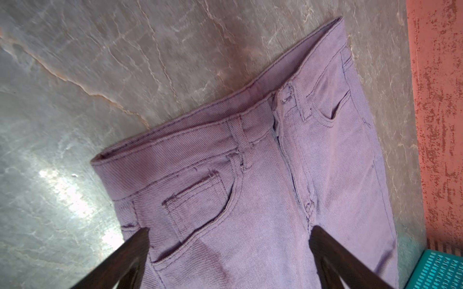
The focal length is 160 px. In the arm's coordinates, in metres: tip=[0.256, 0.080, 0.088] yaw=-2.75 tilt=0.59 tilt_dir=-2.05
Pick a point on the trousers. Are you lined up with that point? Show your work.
Trousers: pixel (267, 165)
Spot straight below the gripper: (197, 193)
Offset right in the picture ≈ 0.079 m
Offset up in the picture ≈ 0.019 m
Picture right, in the arm's axes = (cos(yaw), sin(yaw)) = (cos(-2.75), sin(-2.75)) = (-0.924, -0.382)
Picture up, in the arm's axes = (-sin(yaw), cos(yaw)) = (0.382, -0.924)
Move = offset right × picture right + offset up × picture up = 0.079 × (-0.924, -0.382) + 0.019 × (0.382, -0.924) = (-0.066, -0.048) m
Goal = tip + move = (0.256, 0.080) + (-0.066, -0.048) = (0.190, 0.032) m
Distance to move = √((-0.066)² + (-0.048)²) = 0.082 m
Lined up (within 0.02 m)? 0.082 ≥ 0.02, so no
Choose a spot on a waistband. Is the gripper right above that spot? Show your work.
Waistband: pixel (198, 136)
Spot straight below the gripper: (197, 193)
Offset right in the picture ≈ 0.003 m
Offset up in the picture ≈ 0.051 m
Picture right, in the arm's axes = (cos(yaw), sin(yaw)) = (cos(-2.75), sin(-2.75)) = (-0.924, -0.382)
Picture up, in the arm's axes = (-sin(yaw), cos(yaw)) = (0.382, -0.924)
Move = offset right × picture right + offset up × picture up = 0.003 × (-0.924, -0.382) + 0.051 × (0.382, -0.924) = (0.017, -0.048) m
Goal = tip + move = (0.256, 0.080) + (0.017, -0.048) = (0.273, 0.032) m
Distance to move = √(0.017² + (-0.048)²) = 0.051 m
Lined up (within 0.02 m)? 0.051 ≥ 0.02, so no
